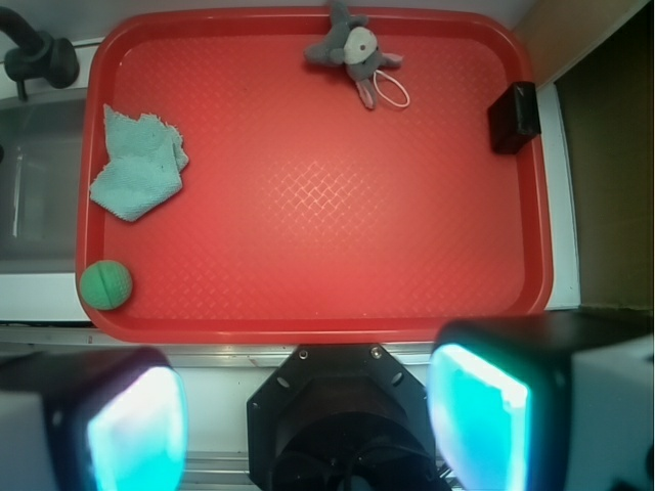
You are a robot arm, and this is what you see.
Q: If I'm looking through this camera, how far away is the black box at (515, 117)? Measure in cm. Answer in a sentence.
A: Along the camera's viewing axis, the black box at (515, 117) is 26.5 centimetres out.
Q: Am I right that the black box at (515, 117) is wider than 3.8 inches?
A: no
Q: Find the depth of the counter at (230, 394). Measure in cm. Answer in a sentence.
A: The counter at (230, 394) lies at roughly 28.4 centimetres from the camera.
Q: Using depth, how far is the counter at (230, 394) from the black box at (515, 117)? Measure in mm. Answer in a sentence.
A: The Euclidean distance from the counter at (230, 394) to the black box at (515, 117) measures 331 millimetres.
